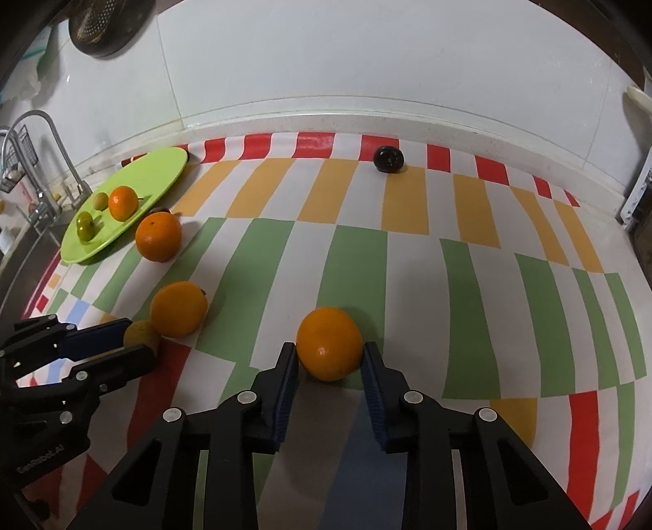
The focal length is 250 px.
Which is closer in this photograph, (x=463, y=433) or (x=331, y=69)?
(x=463, y=433)

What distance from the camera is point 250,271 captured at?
16.6 cm

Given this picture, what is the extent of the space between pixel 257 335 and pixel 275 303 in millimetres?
23

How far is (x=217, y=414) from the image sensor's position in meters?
0.064

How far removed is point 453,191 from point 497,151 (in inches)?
4.23

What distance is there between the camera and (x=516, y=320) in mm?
128

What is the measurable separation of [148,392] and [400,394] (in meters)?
0.142

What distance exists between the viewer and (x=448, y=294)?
0.145m

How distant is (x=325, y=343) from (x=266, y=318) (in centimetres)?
5.3

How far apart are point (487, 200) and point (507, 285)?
10.3cm

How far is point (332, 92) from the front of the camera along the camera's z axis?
245 mm

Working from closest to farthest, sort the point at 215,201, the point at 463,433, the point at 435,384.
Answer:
the point at 463,433, the point at 435,384, the point at 215,201

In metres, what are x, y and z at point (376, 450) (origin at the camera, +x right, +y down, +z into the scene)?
(0.023, 0.085, 0.092)

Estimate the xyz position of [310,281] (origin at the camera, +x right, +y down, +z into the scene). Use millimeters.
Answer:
(-10, 10, 158)

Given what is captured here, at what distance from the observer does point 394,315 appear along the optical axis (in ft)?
0.456

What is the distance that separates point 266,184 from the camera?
0.235m

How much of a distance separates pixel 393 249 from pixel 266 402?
5.15 inches

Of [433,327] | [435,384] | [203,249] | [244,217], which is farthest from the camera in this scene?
[244,217]

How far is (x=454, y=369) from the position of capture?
0.115m

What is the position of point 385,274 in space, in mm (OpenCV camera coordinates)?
(38, 6, 158)

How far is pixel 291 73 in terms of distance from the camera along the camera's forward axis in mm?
231

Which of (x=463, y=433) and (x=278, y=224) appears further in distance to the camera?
(x=278, y=224)
